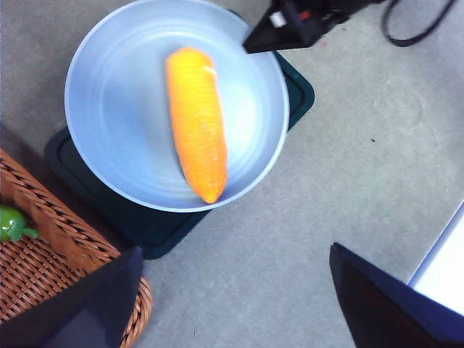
The lateral shift required before the jaws line up with the light-blue plate at (109, 101) is 13 cm left.
The arm's lateral step to align the jaws with the wicker basket at (36, 269) is 18 cm left.
To face the orange-yellow corn at (196, 122) head-on, the hand should translate 4 cm left and 1 cm up.
